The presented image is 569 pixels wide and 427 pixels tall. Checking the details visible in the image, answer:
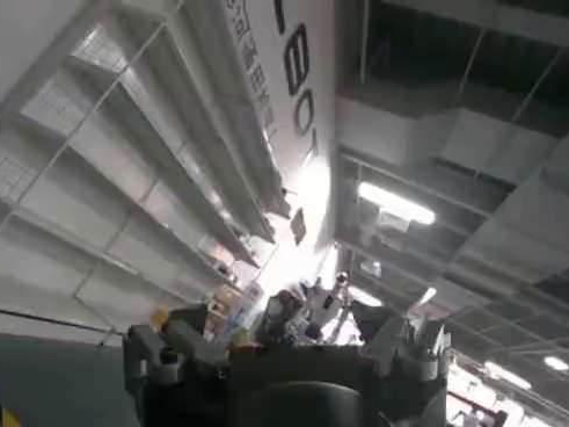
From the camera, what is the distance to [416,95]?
4.17m

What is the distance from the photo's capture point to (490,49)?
3.37m

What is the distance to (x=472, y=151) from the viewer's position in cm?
413.9

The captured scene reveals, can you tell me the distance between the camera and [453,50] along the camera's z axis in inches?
142.71

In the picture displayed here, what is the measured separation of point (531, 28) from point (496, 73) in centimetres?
70.7

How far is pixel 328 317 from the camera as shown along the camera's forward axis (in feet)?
13.04

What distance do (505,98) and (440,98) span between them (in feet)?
1.96

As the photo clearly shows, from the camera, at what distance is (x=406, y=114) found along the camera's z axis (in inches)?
162.27

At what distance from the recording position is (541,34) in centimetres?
283.3

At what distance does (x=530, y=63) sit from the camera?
325.3cm

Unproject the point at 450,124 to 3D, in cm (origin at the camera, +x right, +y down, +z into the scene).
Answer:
(176.3, -94.4, 413.2)

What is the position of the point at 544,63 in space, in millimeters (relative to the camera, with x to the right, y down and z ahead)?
(2110, -1220, 3183)

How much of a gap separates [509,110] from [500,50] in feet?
1.85

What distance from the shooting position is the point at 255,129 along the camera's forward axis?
256.5cm

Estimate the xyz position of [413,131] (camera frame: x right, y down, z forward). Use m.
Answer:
(1.405, -0.894, 4.233)
